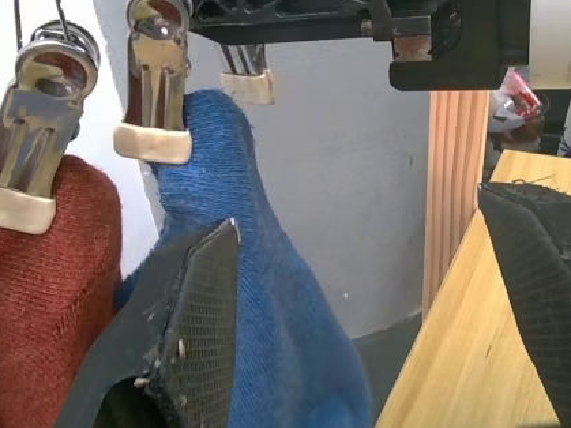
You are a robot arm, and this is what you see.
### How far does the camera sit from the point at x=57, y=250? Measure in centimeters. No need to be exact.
Roughly 12 centimeters.

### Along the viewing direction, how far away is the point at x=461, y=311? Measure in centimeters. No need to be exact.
Roughly 34 centimeters from the viewpoint.

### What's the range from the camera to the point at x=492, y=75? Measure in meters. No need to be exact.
Depth: 0.13 meters.

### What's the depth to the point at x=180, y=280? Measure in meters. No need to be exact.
It's roughly 0.08 meters from the lens.

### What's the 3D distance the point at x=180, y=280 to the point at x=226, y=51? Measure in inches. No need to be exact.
Roughly 4 inches in a straight line.

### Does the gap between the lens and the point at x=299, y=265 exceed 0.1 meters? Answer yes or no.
yes

